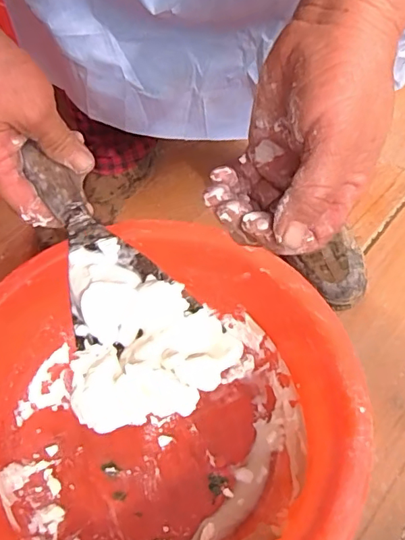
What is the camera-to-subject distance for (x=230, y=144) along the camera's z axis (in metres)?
0.759

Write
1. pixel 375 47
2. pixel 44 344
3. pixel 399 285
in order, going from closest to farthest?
pixel 375 47 → pixel 44 344 → pixel 399 285

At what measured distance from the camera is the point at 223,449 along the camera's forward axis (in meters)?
0.541

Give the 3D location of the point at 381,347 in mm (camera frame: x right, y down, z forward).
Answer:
(207, 90, 599)

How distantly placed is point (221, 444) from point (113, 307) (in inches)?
13.08

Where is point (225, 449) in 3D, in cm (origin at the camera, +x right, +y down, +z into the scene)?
(2.4, 19.1, 54.1)

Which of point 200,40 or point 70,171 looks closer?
point 70,171

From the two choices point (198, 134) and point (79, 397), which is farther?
point (198, 134)

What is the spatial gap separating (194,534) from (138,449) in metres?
0.100

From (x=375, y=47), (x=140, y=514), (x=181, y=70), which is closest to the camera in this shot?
(x=375, y=47)

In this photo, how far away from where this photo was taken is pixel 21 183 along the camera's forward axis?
297 mm

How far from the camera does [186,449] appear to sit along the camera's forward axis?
0.540m

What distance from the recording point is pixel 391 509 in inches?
20.39

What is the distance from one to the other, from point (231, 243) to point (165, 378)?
0.294m

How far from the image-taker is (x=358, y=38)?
0.217 metres

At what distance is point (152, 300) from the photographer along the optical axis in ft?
0.875

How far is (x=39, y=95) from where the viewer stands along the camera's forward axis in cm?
28.1

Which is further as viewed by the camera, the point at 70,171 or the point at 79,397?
the point at 70,171

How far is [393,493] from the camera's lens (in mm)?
526

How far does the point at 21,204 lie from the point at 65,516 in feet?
1.182

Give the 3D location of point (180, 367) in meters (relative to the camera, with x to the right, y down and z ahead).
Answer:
(-0.011, 0.047, 0.242)

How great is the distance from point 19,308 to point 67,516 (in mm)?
219

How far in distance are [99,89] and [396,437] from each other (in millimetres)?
468
